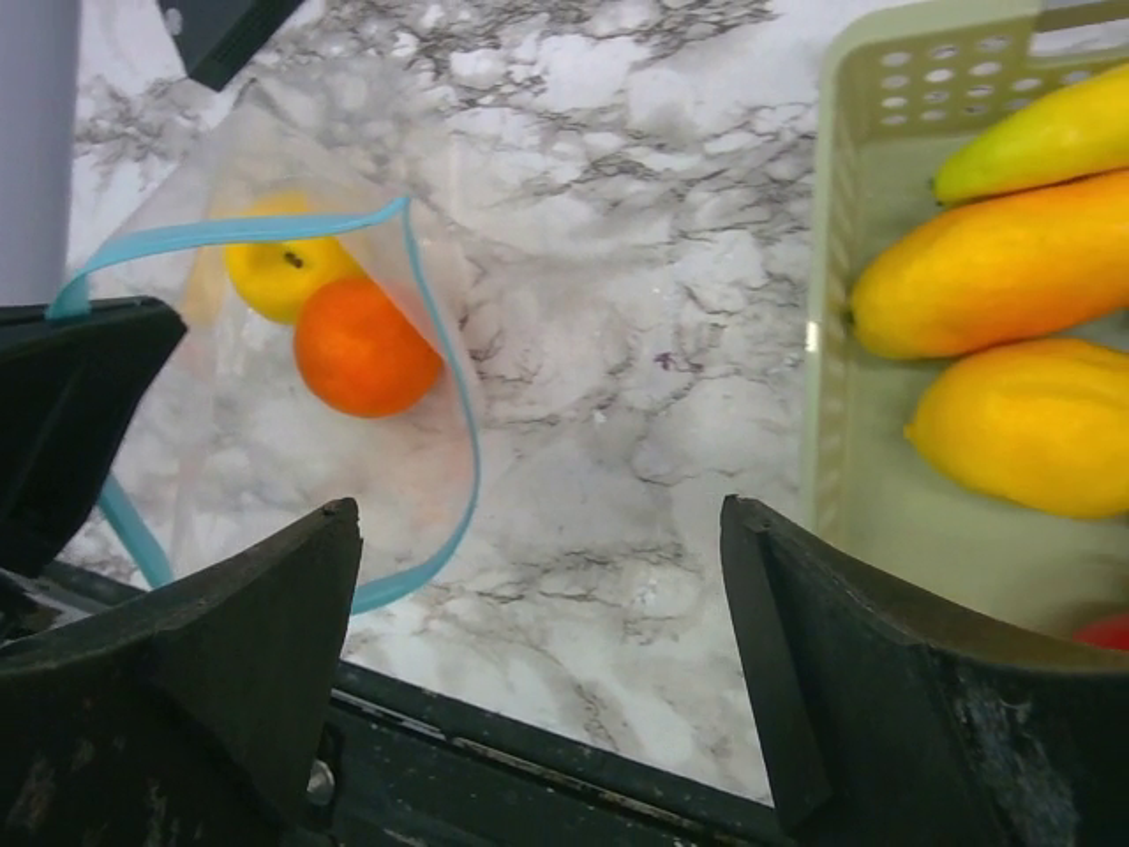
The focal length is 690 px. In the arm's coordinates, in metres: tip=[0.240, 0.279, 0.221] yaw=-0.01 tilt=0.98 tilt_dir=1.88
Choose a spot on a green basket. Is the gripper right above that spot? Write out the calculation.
Green basket: at (919, 74)
Where the gripper would land: (744, 481)
Gap right in the picture ≈ 0.082 m
Gap up in the picture ≈ 0.150 m
Picture right, in the arm's axes = (cos(yaw), sin(yaw)) = (cos(-0.01), sin(-0.01)) = (1.000, -0.010)
Picture up, in the arm's axes = (-sin(yaw), cos(yaw)) = (0.010, 1.000)
Move = gap right × picture right + gap up × picture up = 0.082 × (1.000, -0.010) + 0.150 × (0.010, 1.000) = (0.084, 0.149) m
Goal = tip + move = (0.240, 0.279) + (0.084, 0.149) = (0.324, 0.428) m
Distance to move = √(0.084² + 0.149²) = 0.171 m
Lined up (within 0.02 m)? 0.171 ≥ 0.02, so no
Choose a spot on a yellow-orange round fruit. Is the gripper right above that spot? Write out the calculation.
Yellow-orange round fruit: at (362, 360)
Where the gripper would land: (744, 481)
Gap right in the picture ≈ -0.167 m
Gap up in the picture ≈ 0.062 m
Picture right, in the arm's axes = (cos(yaw), sin(yaw)) = (cos(-0.01), sin(-0.01)) = (1.000, -0.010)
Picture up, in the arm's axes = (-sin(yaw), cos(yaw)) = (0.010, 1.000)
Move = gap right × picture right + gap up × picture up = -0.167 × (1.000, -0.010) + 0.062 × (0.010, 1.000) = (-0.166, 0.064) m
Goal = tip + move = (0.240, 0.279) + (-0.166, 0.064) = (0.074, 0.343) m
Distance to move = √((-0.166)² + 0.064²) = 0.178 m
Lined up (within 0.02 m)? 0.178 ≥ 0.02, so no
